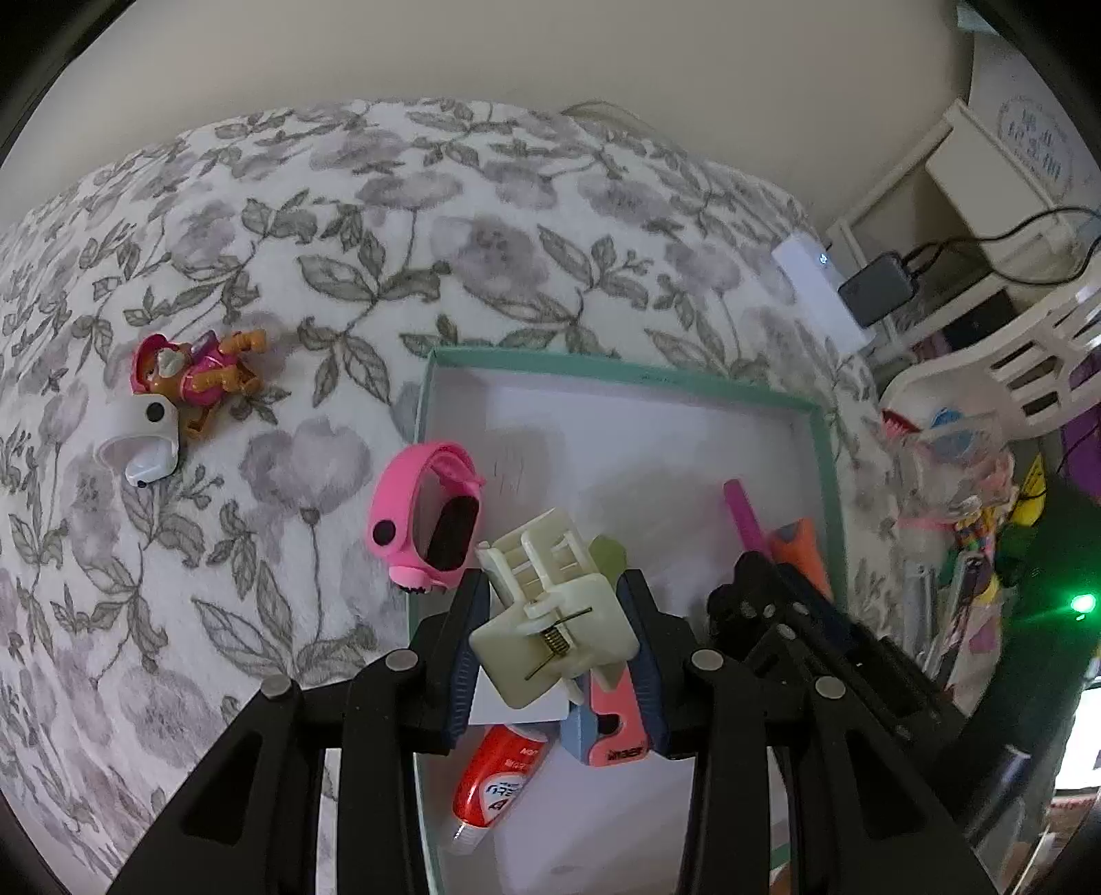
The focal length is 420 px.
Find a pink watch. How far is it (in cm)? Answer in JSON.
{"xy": [427, 524], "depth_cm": 16.8}
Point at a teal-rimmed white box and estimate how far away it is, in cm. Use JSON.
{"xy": [620, 369], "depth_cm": 19.3}
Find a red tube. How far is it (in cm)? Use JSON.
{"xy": [499, 778], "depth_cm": 13.6}
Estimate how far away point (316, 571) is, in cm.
16.3
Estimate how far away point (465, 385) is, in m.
0.194
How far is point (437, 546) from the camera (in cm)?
15.6
